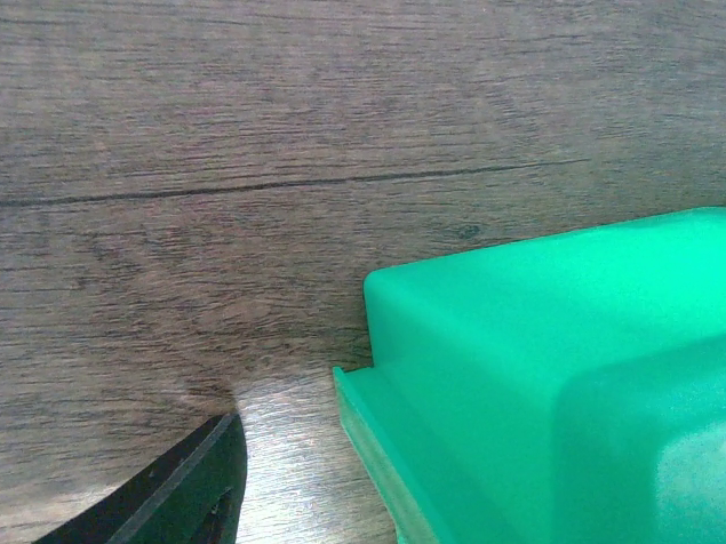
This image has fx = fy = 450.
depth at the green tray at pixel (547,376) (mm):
50
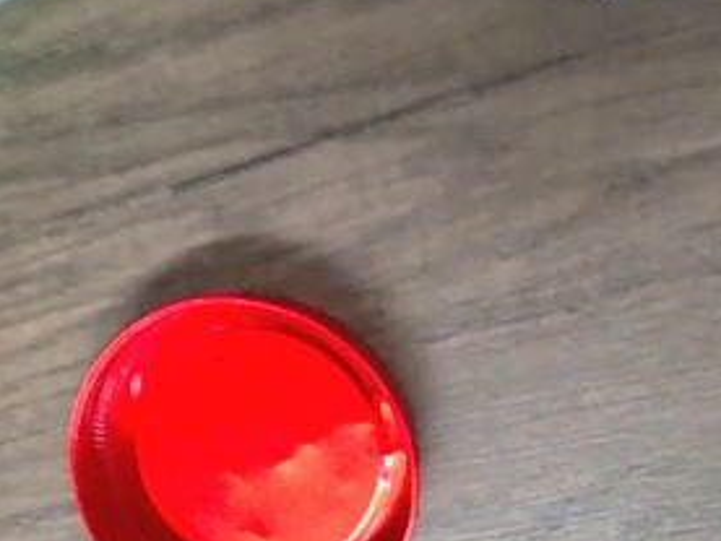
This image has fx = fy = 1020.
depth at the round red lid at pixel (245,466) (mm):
191
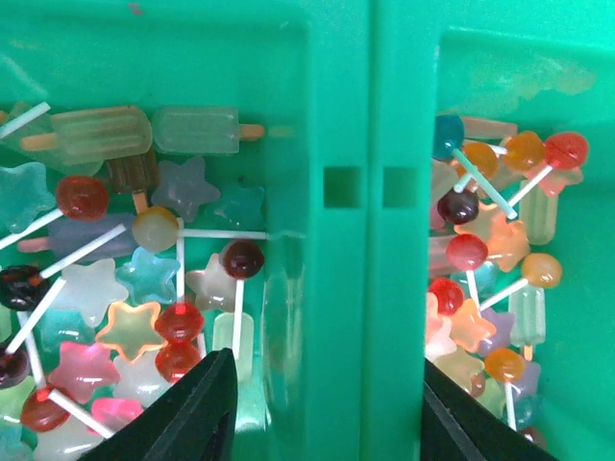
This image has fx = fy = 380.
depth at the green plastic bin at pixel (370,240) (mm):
64
